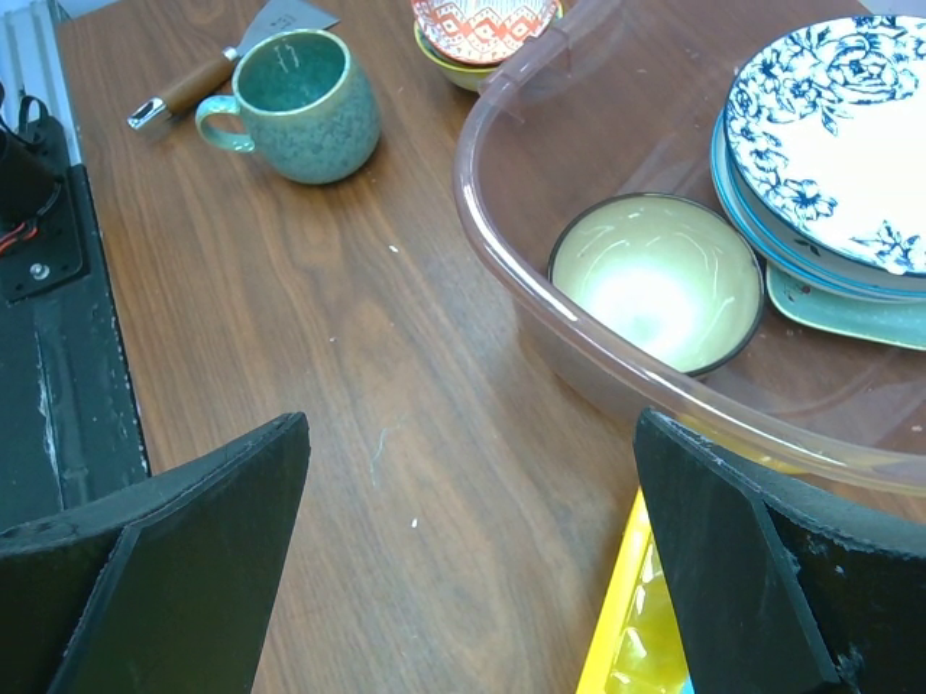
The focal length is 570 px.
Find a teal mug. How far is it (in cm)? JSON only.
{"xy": [307, 87], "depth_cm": 47.2}
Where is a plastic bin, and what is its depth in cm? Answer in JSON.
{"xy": [602, 109], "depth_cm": 38.5}
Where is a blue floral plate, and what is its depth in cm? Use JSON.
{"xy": [825, 119], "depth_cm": 37.3}
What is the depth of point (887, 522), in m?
0.077
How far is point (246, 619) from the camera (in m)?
0.109
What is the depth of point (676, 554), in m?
0.119
